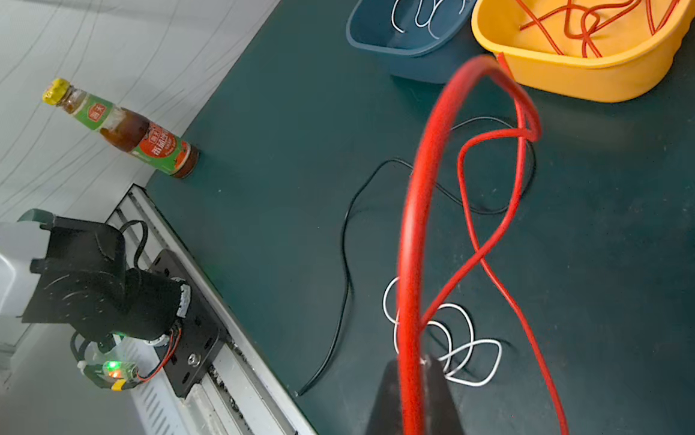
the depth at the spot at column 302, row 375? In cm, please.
approx. 38.6 cm

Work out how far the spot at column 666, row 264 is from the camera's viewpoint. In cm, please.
approx. 23.2 cm

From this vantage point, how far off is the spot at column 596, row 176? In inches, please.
approx. 10.8 in

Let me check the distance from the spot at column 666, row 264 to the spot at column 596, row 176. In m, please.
approx. 0.072 m

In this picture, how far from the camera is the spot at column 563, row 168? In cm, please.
approx. 29.4 cm

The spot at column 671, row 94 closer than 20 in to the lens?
yes

